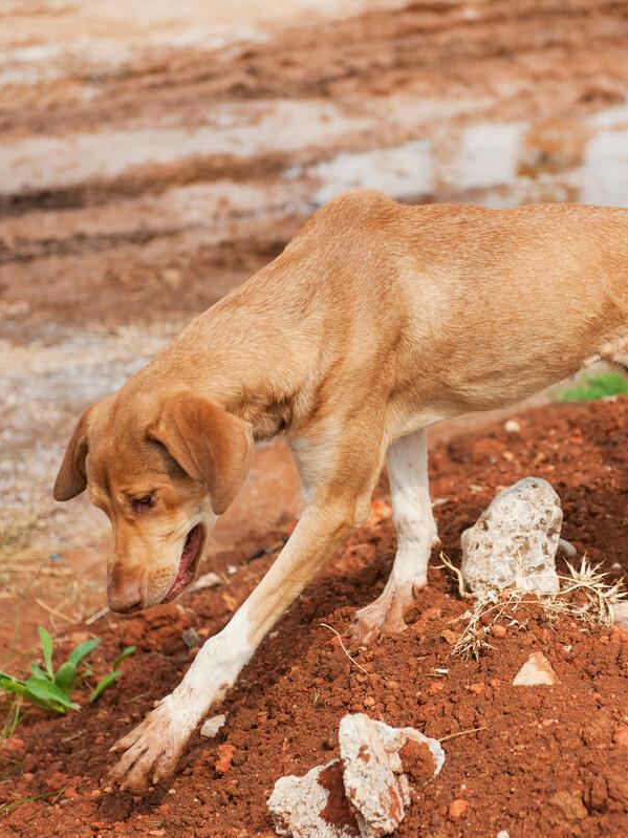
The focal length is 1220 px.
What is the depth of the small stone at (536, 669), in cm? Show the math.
Edges: (512, 681), (556, 681)
Real size ≈ 16.7 cm
Apparent size = 556 - 512 = 44 px
Depth = focal length × real size / apparent size = 1220 × 16.7 / 44 = 463.0 cm
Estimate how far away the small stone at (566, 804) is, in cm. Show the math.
Edges: (551, 804), (584, 805)
Real size ≈ 10.6 cm
Apparent size = √((584 - 551)² + (805 - 804)²) = 33 px
Depth = focal length × real size / apparent size = 1220 × 10.6 / 33 = 391.9 cm
